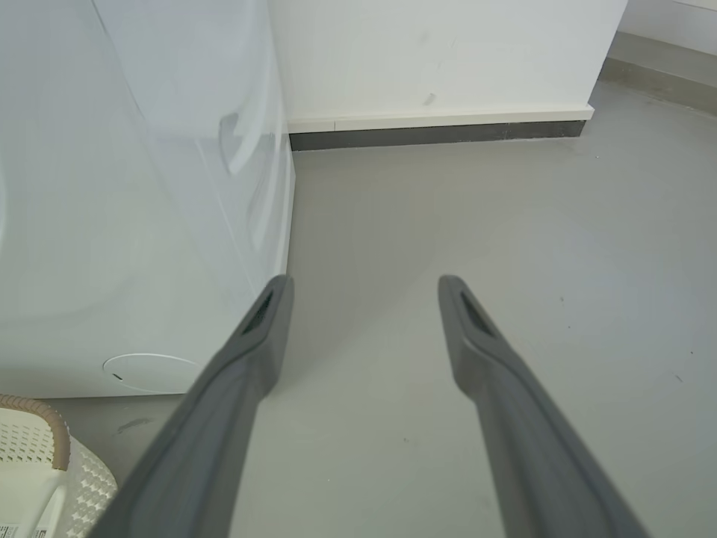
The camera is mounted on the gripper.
<question>When you look at this photo, can you tell me which of the two, the surface at x=708, y=196 or the surface at x=66, y=258, is positioned farther away from the camera that took it? Answer in JSON.</question>
<answer>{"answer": "surface at x=708, y=196"}</answer>
<question>i need the depth for the surface at x=436, y=334
Measure in meters. Answer in JSON.</question>
<answer>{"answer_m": 0.548}</answer>
<question>What distance separates the surface at x=30, y=86 from the camera? Measure in meters. Answer in JSON.</question>
<answer>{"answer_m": 0.174}</answer>
<question>Determine whether the surface at x=219, y=84 is positioned at a distance of less than 0.2 m from the camera. Answer in JSON.</question>
<answer>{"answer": false}</answer>
<question>Report the depth value at the surface at x=299, y=96. Measure in meters. Answer in JSON.</question>
<answer>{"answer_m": 0.794}</answer>
<question>How long would a straight line from the surface at x=436, y=334 to the surface at x=66, y=258 be? Measure in meters. Answer in JSON.</question>
<answer>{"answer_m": 0.447}</answer>
<question>Distance, the surface at x=30, y=86 to the surface at x=299, y=96? Measure in meters. Answer in JSON.</question>
<answer>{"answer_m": 0.684}</answer>
<question>Find the depth of the surface at x=209, y=138. Measure in meters. Answer in JSON.</question>
<answer>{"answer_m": 0.295}</answer>
